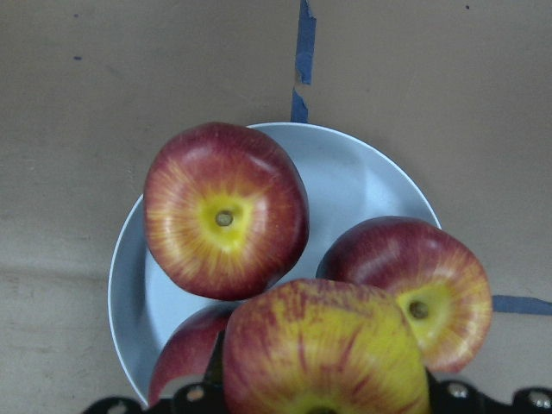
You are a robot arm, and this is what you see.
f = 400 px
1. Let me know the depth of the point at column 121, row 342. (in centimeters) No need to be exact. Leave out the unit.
20
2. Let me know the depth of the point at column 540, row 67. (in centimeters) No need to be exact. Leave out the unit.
23
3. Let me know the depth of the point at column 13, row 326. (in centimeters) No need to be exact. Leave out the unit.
22
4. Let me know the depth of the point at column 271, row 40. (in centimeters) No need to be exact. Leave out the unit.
23
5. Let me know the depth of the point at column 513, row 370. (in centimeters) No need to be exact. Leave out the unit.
24
